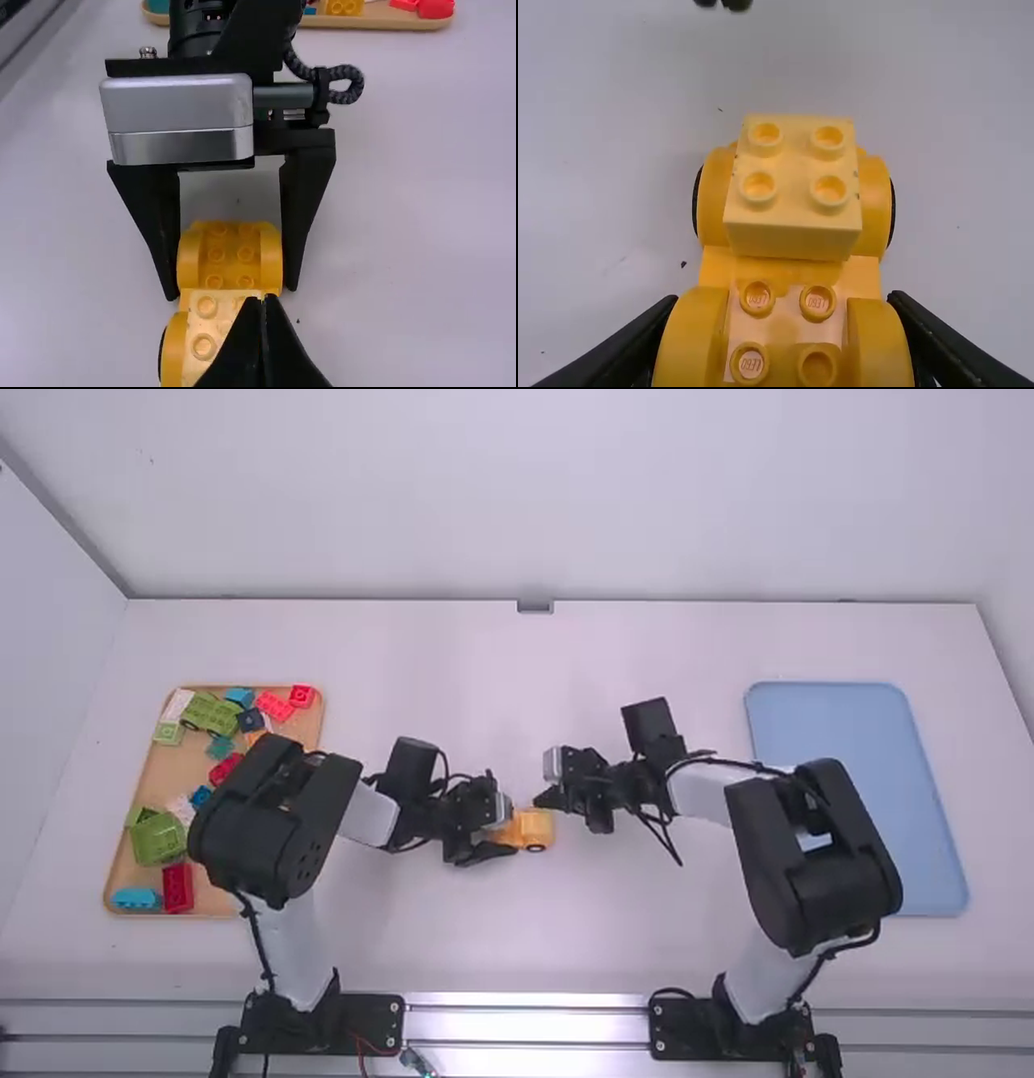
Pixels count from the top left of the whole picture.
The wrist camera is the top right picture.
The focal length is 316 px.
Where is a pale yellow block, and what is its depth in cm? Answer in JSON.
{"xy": [793, 238], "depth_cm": 7.7}
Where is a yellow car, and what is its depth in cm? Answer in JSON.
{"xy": [867, 274], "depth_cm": 8.9}
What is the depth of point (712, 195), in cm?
9.1
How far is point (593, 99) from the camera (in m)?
0.153
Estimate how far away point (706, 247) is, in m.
0.093
